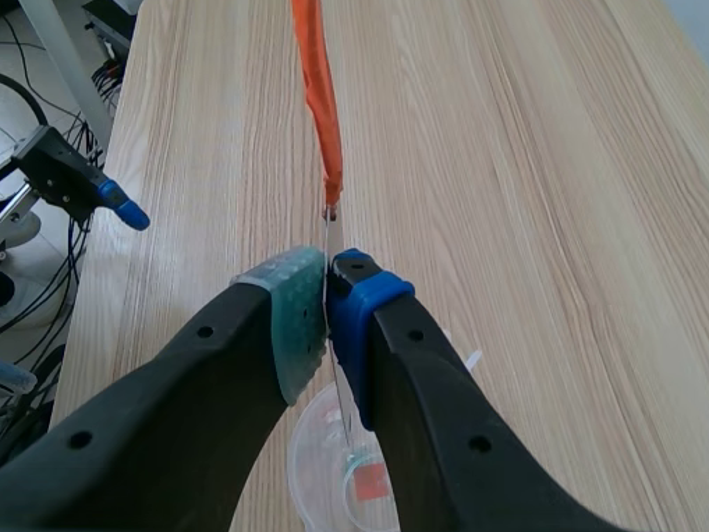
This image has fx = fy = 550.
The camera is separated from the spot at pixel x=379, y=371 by 96 millimetres.
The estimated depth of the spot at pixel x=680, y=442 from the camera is 348 millimetres.
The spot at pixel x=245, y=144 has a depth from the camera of 507 millimetres.
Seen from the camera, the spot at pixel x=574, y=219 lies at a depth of 448 millimetres.
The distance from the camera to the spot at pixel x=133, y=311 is 420 millimetres.
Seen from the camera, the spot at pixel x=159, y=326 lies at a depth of 411 millimetres.
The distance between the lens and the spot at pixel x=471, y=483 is 60 millimetres.
